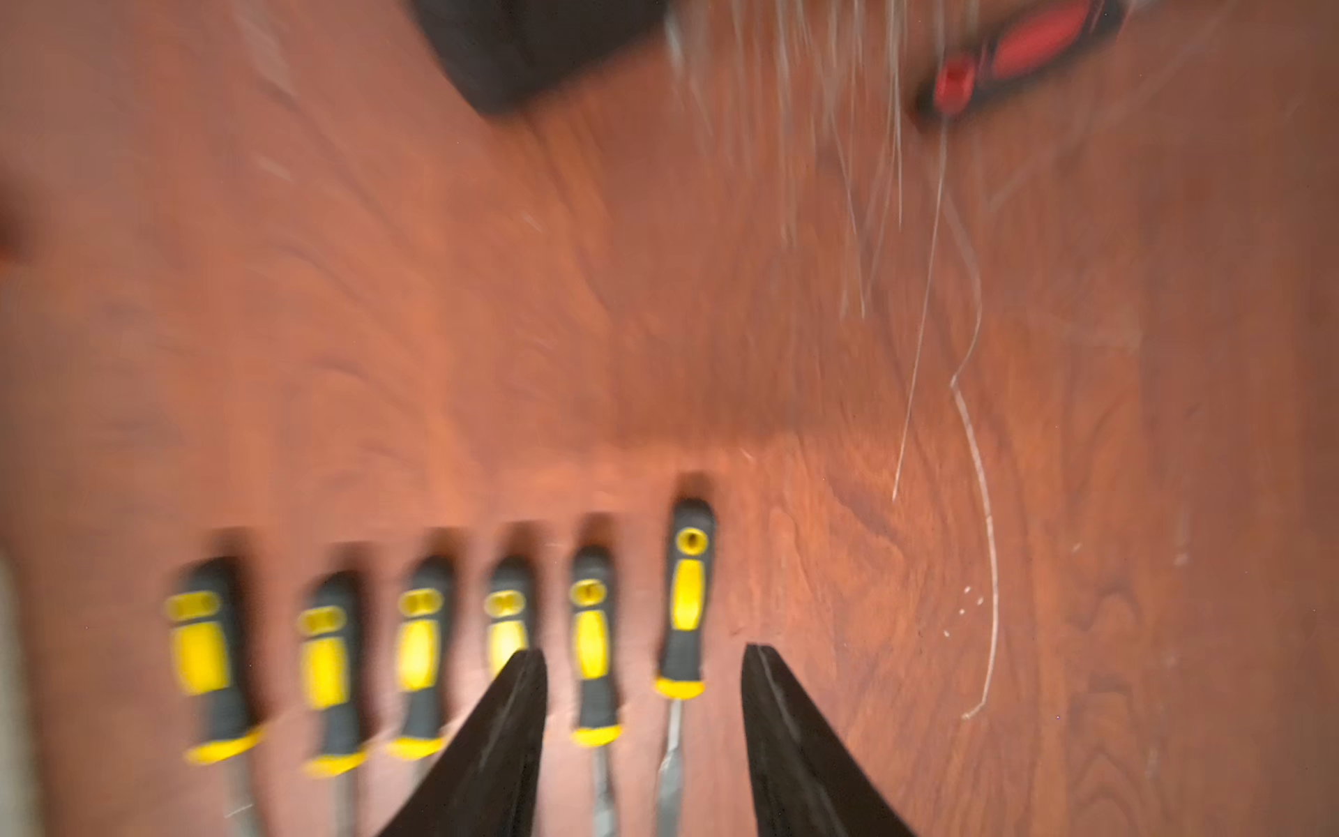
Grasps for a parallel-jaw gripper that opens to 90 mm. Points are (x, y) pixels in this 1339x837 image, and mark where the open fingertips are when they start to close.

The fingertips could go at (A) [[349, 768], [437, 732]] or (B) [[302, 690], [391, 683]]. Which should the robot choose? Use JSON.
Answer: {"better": "B", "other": "blocked"}

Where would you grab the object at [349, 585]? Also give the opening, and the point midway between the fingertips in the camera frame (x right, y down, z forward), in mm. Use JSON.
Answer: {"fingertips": [[340, 530], [348, 791]], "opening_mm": 87, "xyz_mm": [-107, 81, 163]}

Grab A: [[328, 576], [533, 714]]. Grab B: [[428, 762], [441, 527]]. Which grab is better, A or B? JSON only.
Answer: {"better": "B", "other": "blocked"}

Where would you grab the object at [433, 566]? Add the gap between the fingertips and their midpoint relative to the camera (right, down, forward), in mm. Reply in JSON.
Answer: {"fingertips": [[422, 519], [441, 769]], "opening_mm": 83, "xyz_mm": [-77, 75, 163]}

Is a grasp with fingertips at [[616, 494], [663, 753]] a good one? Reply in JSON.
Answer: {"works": false, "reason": "slips"}

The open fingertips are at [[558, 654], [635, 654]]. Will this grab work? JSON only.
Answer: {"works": true}

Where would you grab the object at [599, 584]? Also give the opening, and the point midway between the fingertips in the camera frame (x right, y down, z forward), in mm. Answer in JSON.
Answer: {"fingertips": [[570, 504], [623, 762]], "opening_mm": 88, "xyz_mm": [-19, 72, 164]}

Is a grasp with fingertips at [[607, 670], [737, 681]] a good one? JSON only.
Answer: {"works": false, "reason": "blocked"}

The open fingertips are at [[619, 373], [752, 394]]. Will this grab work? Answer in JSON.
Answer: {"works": false, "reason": "misses"}

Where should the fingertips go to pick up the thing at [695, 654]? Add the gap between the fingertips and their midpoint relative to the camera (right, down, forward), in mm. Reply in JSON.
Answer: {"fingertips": [[682, 475], [688, 702]], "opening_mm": 75, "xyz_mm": [11, 58, 164]}

